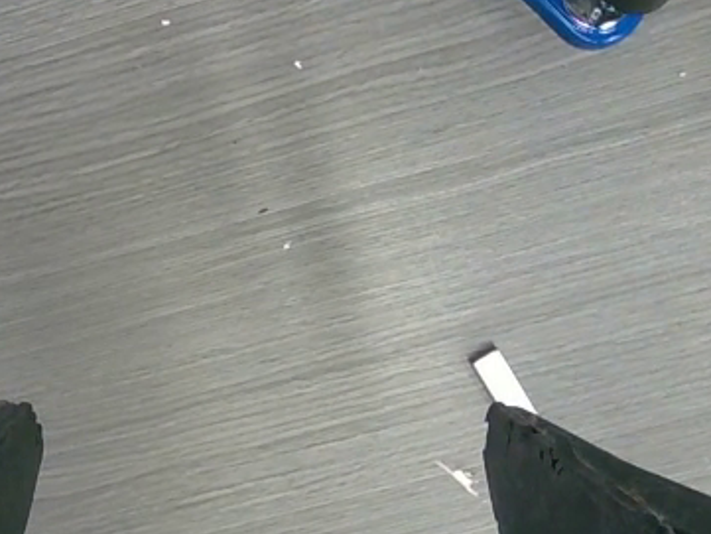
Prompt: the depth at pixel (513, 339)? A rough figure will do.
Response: About 13 inches

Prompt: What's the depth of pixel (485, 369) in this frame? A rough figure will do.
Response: About 13 inches

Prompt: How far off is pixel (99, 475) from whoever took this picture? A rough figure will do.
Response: About 13 inches

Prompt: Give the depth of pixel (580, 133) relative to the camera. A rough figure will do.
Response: About 13 inches

